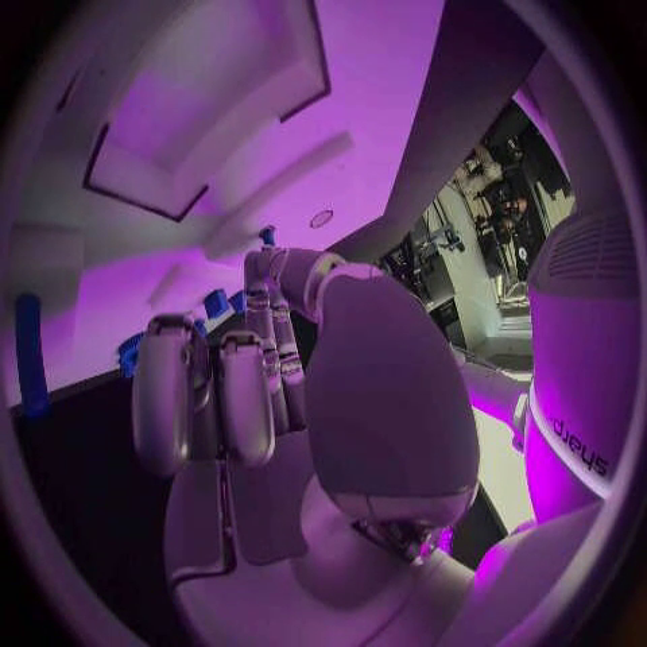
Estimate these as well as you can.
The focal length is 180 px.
1. Camera distance of the spot at 448,283?
[1] 620 mm
[2] 1196 mm
2
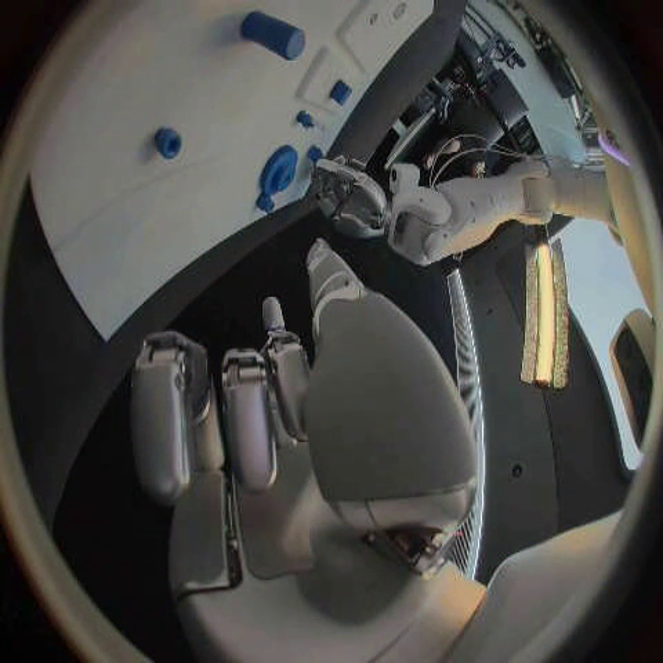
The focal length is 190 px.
2. Camera distance of the spot at 176,205?
[1] 172 mm
[2] 109 mm
2
